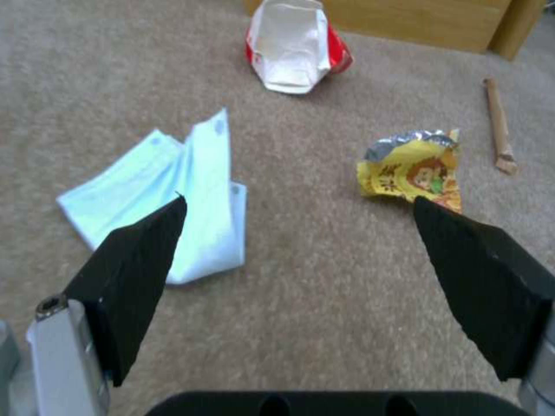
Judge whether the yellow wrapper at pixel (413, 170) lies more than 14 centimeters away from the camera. Yes.
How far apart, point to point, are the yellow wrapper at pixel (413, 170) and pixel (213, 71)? 27.9 centimeters.
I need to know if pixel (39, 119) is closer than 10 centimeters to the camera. No.
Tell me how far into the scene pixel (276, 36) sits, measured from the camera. 34.7 centimeters.
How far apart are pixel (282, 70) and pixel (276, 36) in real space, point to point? 3.1 centimeters.
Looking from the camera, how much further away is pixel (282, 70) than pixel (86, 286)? 28.7 centimeters.
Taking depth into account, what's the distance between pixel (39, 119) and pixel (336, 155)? 31.1 centimeters.
